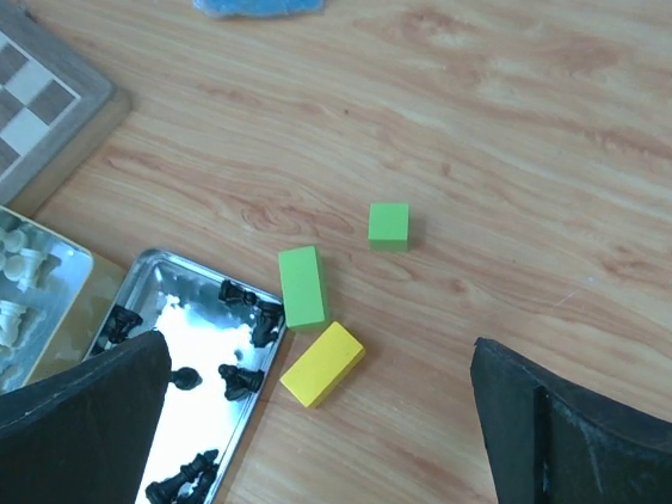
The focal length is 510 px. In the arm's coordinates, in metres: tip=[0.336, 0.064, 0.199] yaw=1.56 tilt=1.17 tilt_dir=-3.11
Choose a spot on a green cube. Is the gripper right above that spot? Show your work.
Green cube: at (387, 214)
Spot straight below the gripper: (366, 393)
Error right in the picture ≈ 0.018 m
Error up in the picture ≈ 0.110 m
Picture right, in the arm's axes = (cos(yaw), sin(yaw)) = (cos(1.56), sin(1.56)) = (0.011, 1.000)
Picture up, in the arm's axes = (-sin(yaw), cos(yaw)) = (-1.000, 0.011)
Move = error right × picture right + error up × picture up = 0.018 × (0.011, 1.000) + 0.110 × (-1.000, 0.011) = (-0.110, 0.019) m
Target = tip + move = (0.336, 0.064) + (-0.110, 0.019) = (0.226, 0.083) m
Distance to move = √((-0.110)² + 0.019²) = 0.112 m
Lined up (within 0.02 m)? 0.112 ≥ 0.02, so no
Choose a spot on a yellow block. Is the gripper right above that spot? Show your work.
Yellow block: at (334, 352)
Spot straight below the gripper: (366, 393)
Error right in the picture ≈ -0.016 m
Error up in the picture ≈ 0.023 m
Picture right, in the arm's axes = (cos(yaw), sin(yaw)) = (cos(1.56), sin(1.56)) = (0.011, 1.000)
Picture up, in the arm's axes = (-sin(yaw), cos(yaw)) = (-1.000, 0.011)
Move = error right × picture right + error up × picture up = -0.016 × (0.011, 1.000) + 0.023 × (-1.000, 0.011) = (-0.023, -0.016) m
Target = tip + move = (0.336, 0.064) + (-0.023, -0.016) = (0.313, 0.048) m
Distance to move = √((-0.023)² + (-0.016)²) = 0.028 m
Lined up (within 0.02 m)? 0.028 ≥ 0.02, so no
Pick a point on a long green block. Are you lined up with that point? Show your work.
Long green block: at (303, 289)
Spot straight below the gripper: (366, 393)
Error right in the picture ≈ -0.036 m
Error up in the picture ≈ 0.064 m
Picture right, in the arm's axes = (cos(yaw), sin(yaw)) = (cos(1.56), sin(1.56)) = (0.011, 1.000)
Picture up, in the arm's axes = (-sin(yaw), cos(yaw)) = (-1.000, 0.011)
Move = error right × picture right + error up × picture up = -0.036 × (0.011, 1.000) + 0.064 × (-1.000, 0.011) = (-0.064, -0.035) m
Target = tip + move = (0.336, 0.064) + (-0.064, -0.035) = (0.272, 0.029) m
Distance to move = √((-0.064)² + (-0.035)²) = 0.073 m
Lined up (within 0.02 m)? 0.073 ≥ 0.02, so no
